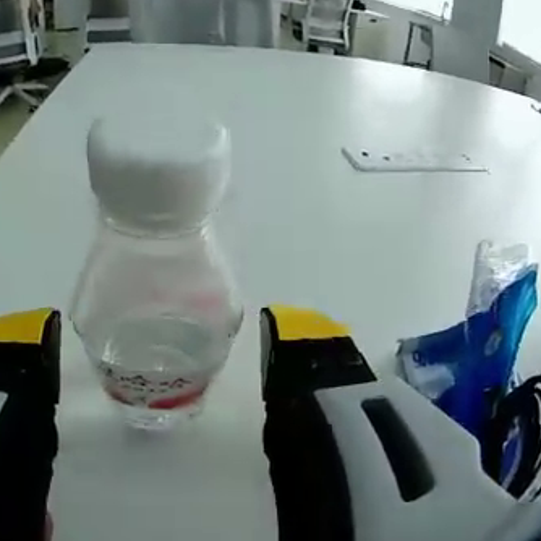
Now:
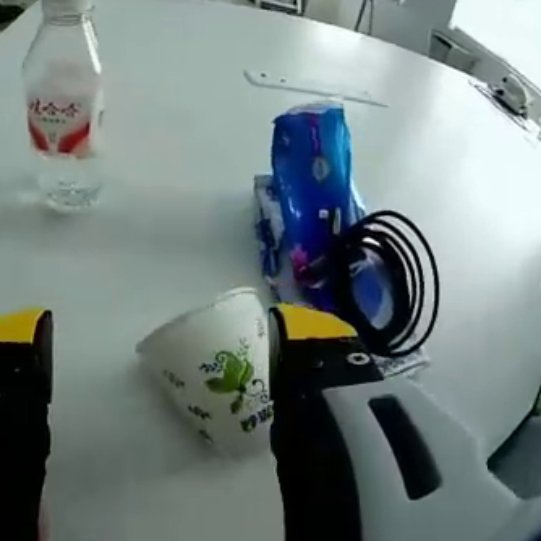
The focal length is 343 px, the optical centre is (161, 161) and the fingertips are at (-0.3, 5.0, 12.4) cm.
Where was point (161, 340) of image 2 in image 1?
out of view
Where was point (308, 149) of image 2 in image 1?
[487, 329]
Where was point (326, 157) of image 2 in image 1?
[501, 331]
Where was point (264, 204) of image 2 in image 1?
[409, 371]
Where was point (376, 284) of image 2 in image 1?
[516, 441]
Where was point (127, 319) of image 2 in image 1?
out of view
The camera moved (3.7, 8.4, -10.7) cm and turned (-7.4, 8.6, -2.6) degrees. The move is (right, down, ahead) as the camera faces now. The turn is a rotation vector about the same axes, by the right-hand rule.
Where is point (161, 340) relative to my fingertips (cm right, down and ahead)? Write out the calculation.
Match in image 1: out of view, so can't triangulate
Depth ≈ 14.7 cm
Right of the camera ≈ 0.0 cm
Down from the camera ≈ 8.5 cm
Offset = (right, down, depth) - fingertips = (0.0, 8.5, 14.7) - (-0.3, 5.0, 12.4) = (0.3, 3.5, 2.3) cm
Between the fingers? no
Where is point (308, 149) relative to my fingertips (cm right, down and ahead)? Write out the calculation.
Match in image 1: (487, 329)
Lens distortion: too large to triangulate
Depth ≈ 23.9 cm
Right of the camera ≈ 11.0 cm
Down from the camera ≈ -0.9 cm
Offset = (right, down, depth) - fingertips = (11.0, -0.9, 23.9) - (-0.3, 5.0, 12.4) = (11.3, -5.9, 11.5) cm
Between the fingers? no
